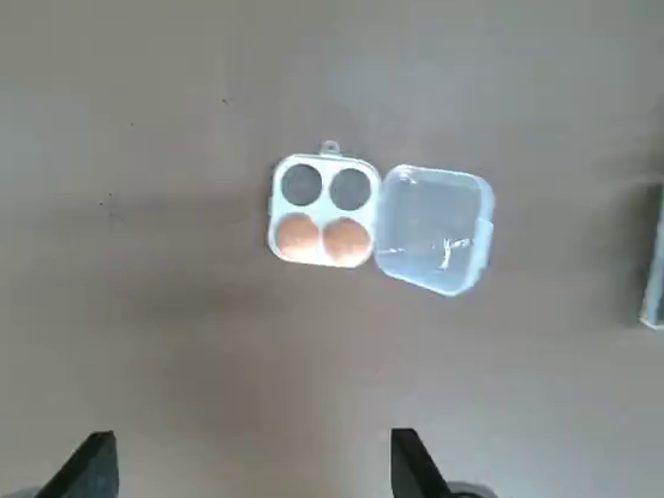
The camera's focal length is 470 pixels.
- In the wrist-mounted camera's frame, is an up or a down shift needed to point at the tan egg located at (347, 240)?
- Up from the camera's view.
- Side offset from my fingertips to the tan egg located at (347, 240)?
- Around 68 mm to the right.
- What distance is the tan egg located at (347, 240) from the camera at?
- Approximately 441 mm.
